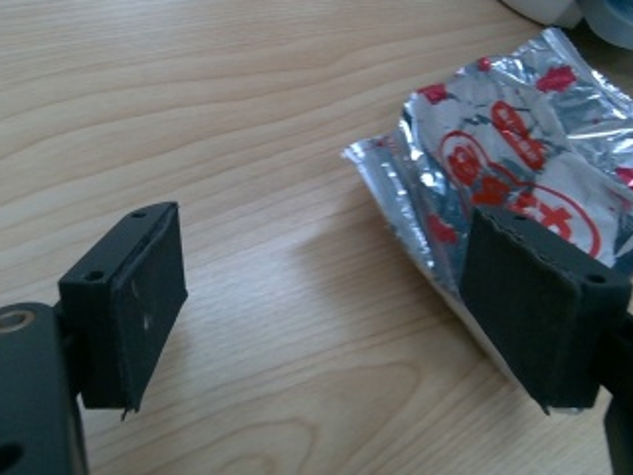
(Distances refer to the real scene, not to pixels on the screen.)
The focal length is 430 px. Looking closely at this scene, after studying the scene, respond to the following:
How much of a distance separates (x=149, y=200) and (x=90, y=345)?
2.94 inches

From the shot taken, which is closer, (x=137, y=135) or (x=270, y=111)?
(x=137, y=135)

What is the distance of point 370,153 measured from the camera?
12.7 centimetres

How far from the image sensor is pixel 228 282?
13.1cm

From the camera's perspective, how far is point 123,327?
0.071 meters

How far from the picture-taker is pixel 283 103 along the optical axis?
0.171 m

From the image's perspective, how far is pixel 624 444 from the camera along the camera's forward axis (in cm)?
7.0

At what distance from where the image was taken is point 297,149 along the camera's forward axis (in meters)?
0.162

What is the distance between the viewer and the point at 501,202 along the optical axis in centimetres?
16.9

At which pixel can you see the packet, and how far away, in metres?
[550,157], 0.184 metres

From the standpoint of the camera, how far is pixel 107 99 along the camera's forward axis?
15.0 centimetres

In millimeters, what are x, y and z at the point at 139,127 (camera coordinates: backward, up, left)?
(-148, 39, 62)

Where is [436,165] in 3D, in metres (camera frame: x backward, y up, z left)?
(-0.160, 0.027, -0.044)

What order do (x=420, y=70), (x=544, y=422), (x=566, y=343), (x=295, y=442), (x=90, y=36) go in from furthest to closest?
(x=420, y=70) > (x=90, y=36) > (x=544, y=422) > (x=295, y=442) > (x=566, y=343)

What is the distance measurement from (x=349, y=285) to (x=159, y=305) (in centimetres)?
6.9

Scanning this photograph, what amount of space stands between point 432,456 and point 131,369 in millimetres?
90

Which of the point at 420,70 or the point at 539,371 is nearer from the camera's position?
the point at 539,371

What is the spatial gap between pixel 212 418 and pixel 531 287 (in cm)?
8.4
